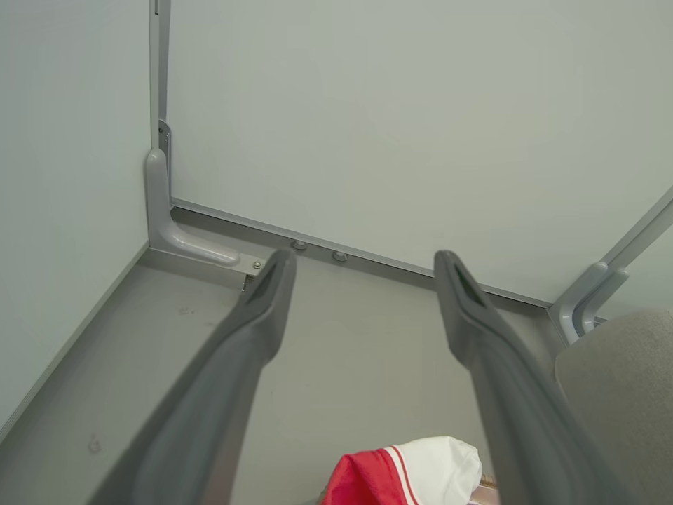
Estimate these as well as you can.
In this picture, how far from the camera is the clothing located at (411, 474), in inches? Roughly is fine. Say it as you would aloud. Fourteen inches
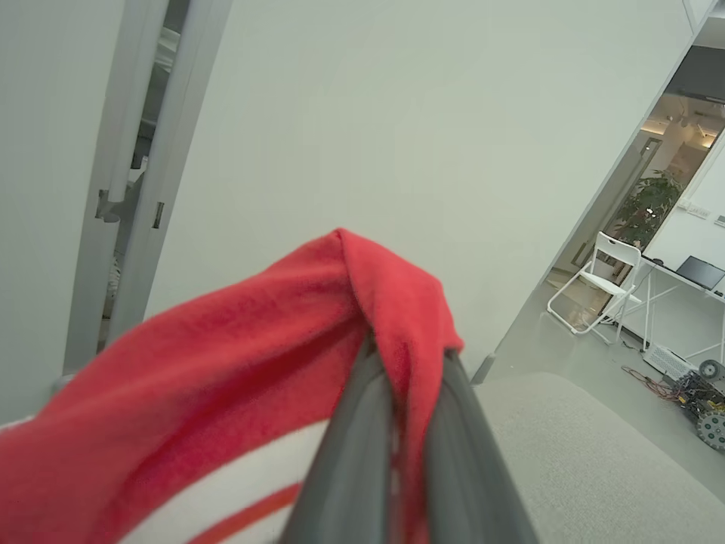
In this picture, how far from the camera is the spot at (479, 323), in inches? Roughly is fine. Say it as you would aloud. Forty inches
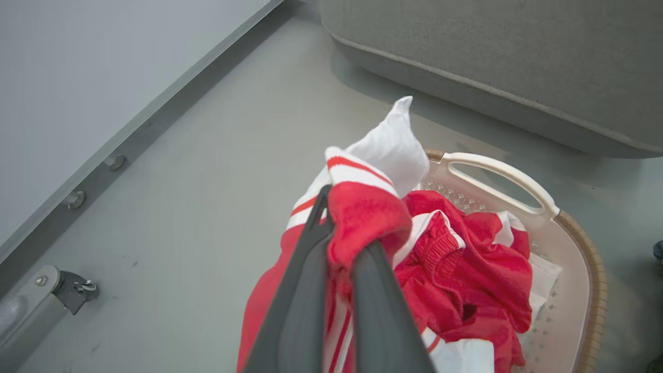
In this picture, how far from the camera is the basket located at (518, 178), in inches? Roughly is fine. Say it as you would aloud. Nine inches
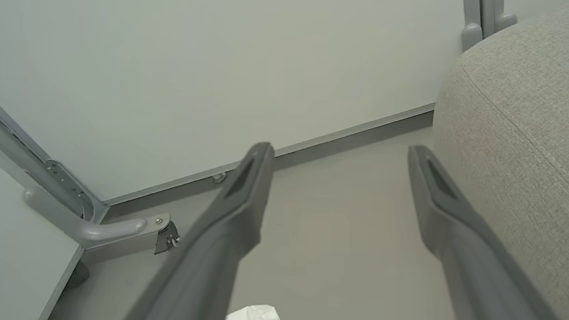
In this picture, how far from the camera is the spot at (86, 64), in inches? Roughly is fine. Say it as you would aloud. Twenty-seven inches
